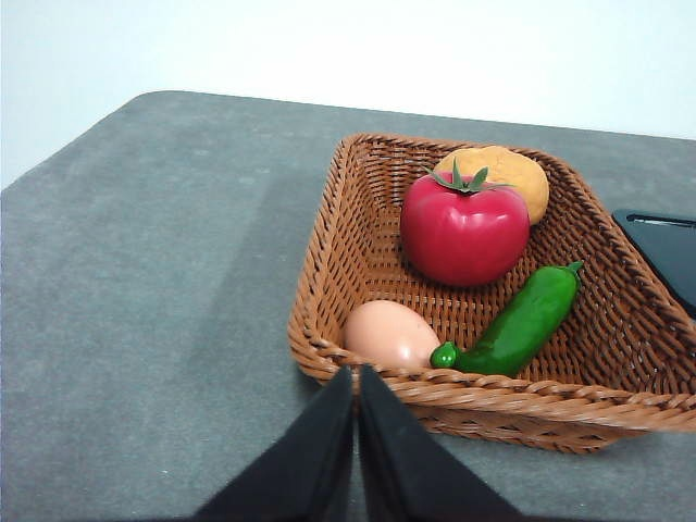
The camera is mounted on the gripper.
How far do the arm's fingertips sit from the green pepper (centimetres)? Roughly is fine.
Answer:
18 cm
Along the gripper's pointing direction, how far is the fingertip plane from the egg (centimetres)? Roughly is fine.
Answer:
11 cm
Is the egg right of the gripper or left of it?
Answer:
Right
